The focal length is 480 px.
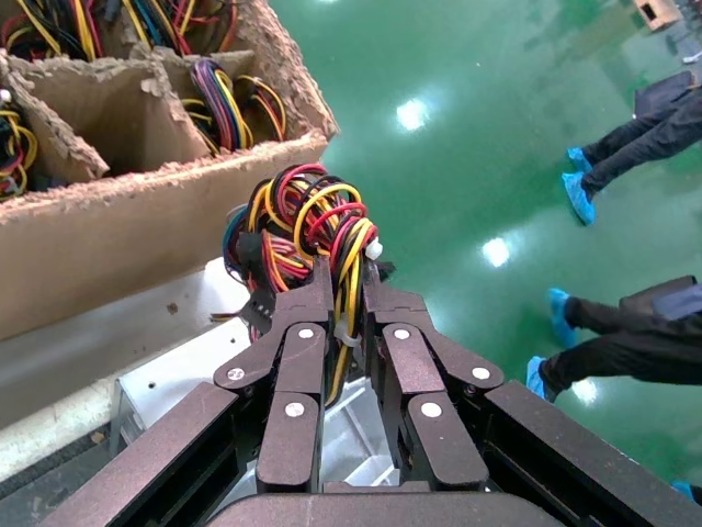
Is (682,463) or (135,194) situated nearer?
(135,194)

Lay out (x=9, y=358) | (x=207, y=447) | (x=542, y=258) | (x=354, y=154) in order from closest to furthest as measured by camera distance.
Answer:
(x=207, y=447) → (x=9, y=358) → (x=354, y=154) → (x=542, y=258)

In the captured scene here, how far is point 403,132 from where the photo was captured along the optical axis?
80.55 inches

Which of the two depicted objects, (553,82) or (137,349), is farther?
(553,82)

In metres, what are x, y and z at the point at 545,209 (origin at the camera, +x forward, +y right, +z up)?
(2.450, 0.959, 0.268)

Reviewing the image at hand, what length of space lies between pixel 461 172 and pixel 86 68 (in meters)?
2.01

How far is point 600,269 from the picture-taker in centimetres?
253.3

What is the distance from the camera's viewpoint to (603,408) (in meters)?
1.99

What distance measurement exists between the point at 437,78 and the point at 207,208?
7.370 ft

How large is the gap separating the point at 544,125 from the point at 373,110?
1.26 meters

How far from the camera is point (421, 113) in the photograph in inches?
85.39

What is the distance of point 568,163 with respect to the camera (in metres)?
2.77

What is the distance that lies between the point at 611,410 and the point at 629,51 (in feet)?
10.68

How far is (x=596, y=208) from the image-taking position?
274.1cm

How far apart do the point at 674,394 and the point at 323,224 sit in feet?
8.96

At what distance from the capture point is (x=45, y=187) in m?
0.27

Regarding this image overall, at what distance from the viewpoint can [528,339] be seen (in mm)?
2003

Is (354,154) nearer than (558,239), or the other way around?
(354,154)

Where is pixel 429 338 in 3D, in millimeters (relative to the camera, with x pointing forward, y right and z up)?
(115, 18, -18)

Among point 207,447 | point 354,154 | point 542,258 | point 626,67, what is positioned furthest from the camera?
point 626,67

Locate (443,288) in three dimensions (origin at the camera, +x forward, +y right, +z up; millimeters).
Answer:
(1848, 347, -94)

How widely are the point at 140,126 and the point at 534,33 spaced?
340.1 cm

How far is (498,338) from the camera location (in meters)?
1.91
